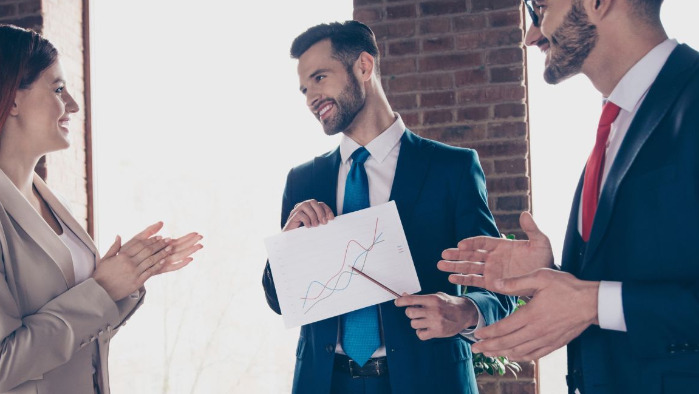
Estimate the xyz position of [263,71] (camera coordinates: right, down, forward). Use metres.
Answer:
(-0.46, -0.67, 3.72)

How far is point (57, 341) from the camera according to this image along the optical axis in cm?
150

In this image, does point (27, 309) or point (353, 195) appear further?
point (353, 195)

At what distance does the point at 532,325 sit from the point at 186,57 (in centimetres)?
315

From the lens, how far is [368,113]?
85.1 inches

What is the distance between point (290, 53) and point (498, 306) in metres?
1.07

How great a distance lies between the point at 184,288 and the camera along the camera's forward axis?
148 inches

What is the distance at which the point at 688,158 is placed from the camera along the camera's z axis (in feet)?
3.66

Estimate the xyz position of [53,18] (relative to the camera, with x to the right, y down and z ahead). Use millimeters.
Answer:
(-1586, -959, 3785)

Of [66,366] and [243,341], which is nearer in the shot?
[66,366]

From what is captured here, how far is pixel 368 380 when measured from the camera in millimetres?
1824

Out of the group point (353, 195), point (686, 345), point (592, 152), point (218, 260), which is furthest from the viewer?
point (218, 260)

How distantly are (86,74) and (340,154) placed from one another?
2441 mm

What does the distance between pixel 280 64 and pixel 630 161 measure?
2.72 metres

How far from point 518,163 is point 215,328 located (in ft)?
5.97

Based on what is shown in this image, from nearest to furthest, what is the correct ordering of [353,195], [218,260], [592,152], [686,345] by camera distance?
[686,345]
[592,152]
[353,195]
[218,260]

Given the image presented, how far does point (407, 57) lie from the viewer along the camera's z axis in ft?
10.3

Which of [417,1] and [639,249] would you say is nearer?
[639,249]

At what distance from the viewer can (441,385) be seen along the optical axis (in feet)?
5.97

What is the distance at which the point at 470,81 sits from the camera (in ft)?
10.1

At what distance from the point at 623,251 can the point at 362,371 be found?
2.86ft

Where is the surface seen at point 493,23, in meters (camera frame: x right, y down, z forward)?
(0.64, -0.77, 3.05)

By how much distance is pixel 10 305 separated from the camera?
4.96 feet
